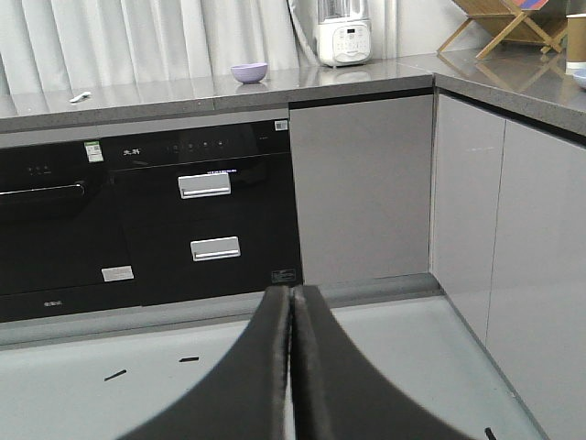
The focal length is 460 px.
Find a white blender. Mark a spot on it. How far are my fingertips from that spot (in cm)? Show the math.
Where the fingertips would meet: pixel (293, 319), depth ≈ 12.0 cm
White blender: pixel (344, 22), depth ≈ 173.9 cm
Forward = object depth - fingertip depth = 173.9 - 12.0 = 161.9 cm
Right of the fingertips ≈ 19.4 cm
Down from the fingertips ≈ -72.4 cm
Straight-line distance = √(forward² + right² + down²) = √(161.9² + 19.4² + (-72.4)²) = 178.4 cm
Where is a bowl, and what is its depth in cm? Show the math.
Position in the image: (249, 73)
Opposite edges: (233, 75), (266, 71)
Apparent span = √((266 - 233)² + (75 - 71)²) = 33 px
Actual span ≈ 11.3 cm
Distance from the camera = focal length × actual span / apparent span = 460 × 11.3 / 33 = 157.5 cm
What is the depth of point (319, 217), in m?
1.573
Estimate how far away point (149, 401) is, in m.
1.370
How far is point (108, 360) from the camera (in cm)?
157.3
